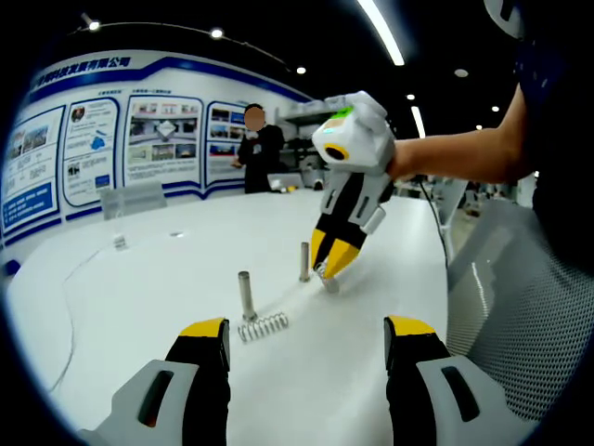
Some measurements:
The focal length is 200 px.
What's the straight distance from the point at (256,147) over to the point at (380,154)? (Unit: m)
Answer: 1.80
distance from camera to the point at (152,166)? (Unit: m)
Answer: 1.57
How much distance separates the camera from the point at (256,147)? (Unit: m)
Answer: 1.74
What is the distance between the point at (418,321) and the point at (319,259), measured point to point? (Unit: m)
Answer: 0.15
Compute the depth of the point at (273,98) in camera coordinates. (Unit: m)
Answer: 2.59
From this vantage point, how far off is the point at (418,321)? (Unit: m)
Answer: 0.09
